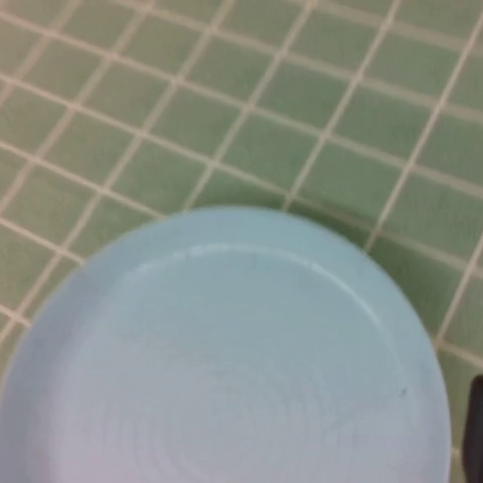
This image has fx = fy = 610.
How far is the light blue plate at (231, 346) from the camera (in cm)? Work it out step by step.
Physical size ≈ 19.3 cm
Edges: (21, 345), (430, 345)
Size in the image = 430 − 21 = 409 px
Depth = focal length × physical size / size in the image = 610 × 19.3 / 409 = 28.8 cm
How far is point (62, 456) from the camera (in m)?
0.287
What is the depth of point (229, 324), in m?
0.300
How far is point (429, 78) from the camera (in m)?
0.341
